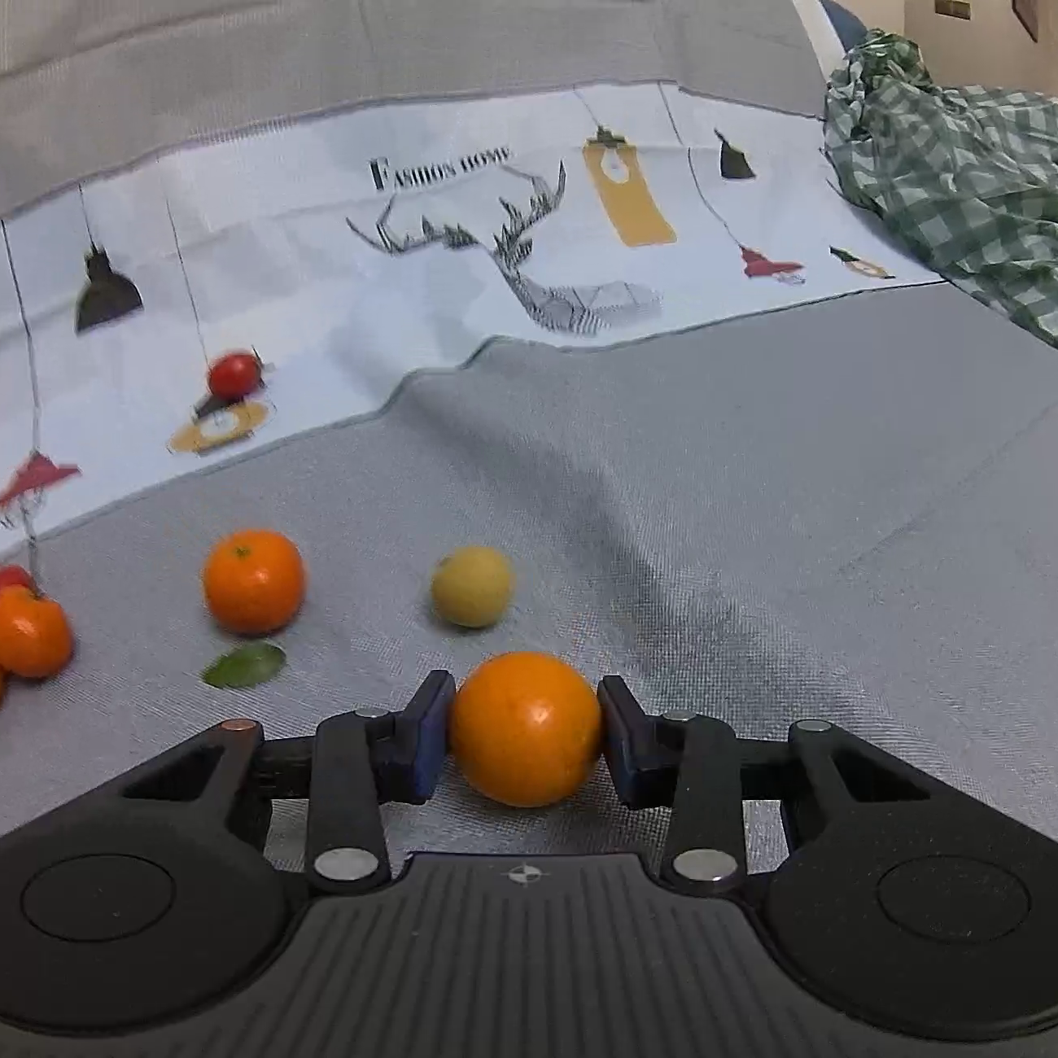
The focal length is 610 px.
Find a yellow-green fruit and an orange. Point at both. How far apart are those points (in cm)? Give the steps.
Yellow-green fruit: at (473, 586), depth: about 19.5 cm
Orange: at (526, 729), depth: about 11.7 cm
Difference in the image plane: about 2.9 cm
Depth difference = 19.5 - 11.7 = 7.8 cm
Straight-line distance = sqrt(difference in the image plane^2 + depth difference^2) = sqrt(2.9^2 + 7.8^2) = 8.3 cm
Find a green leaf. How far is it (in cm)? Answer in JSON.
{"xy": [245, 664], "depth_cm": 19.0}
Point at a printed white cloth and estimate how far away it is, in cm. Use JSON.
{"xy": [452, 244], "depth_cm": 41.1}
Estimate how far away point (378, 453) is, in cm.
27.7
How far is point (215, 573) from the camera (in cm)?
19.3
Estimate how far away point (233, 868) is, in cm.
5.3
